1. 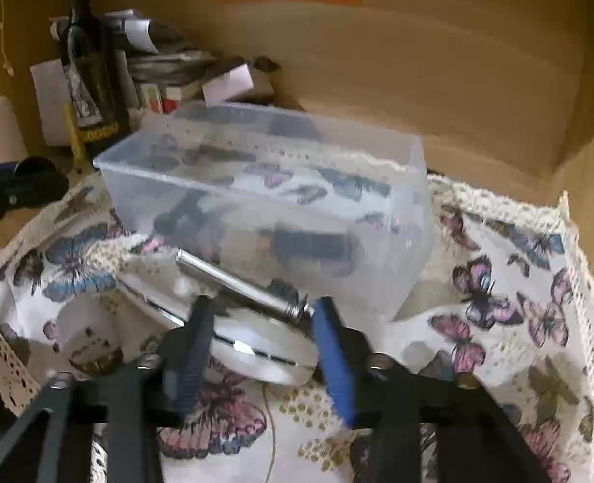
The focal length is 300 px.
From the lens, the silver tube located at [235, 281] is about 21.4 cm away.
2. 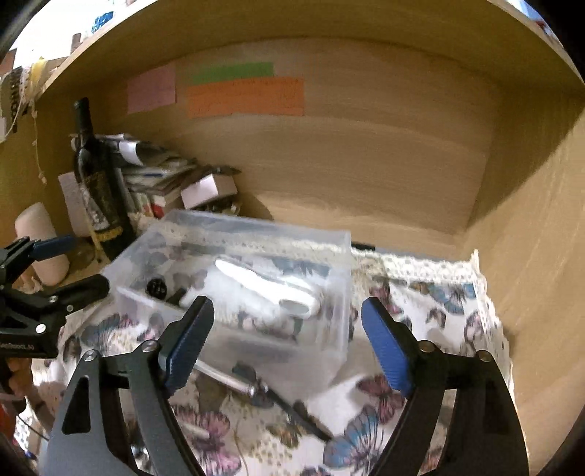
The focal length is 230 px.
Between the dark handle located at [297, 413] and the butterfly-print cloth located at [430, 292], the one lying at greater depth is the butterfly-print cloth.
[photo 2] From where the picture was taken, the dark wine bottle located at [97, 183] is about 24.5 cm away.
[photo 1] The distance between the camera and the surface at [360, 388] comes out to 7.1 cm.
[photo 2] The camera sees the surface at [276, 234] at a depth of 30.2 cm.
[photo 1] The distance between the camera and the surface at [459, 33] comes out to 25.6 cm.
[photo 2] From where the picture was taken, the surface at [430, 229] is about 34.4 cm away.
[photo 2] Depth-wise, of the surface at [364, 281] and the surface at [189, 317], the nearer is the surface at [189, 317].
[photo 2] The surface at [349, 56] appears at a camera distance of 23.0 cm.
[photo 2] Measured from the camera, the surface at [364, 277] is 30.4 cm away.
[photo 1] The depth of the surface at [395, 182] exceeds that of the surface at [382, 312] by 12.7 cm.
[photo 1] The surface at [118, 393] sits 5.7 cm from the camera.
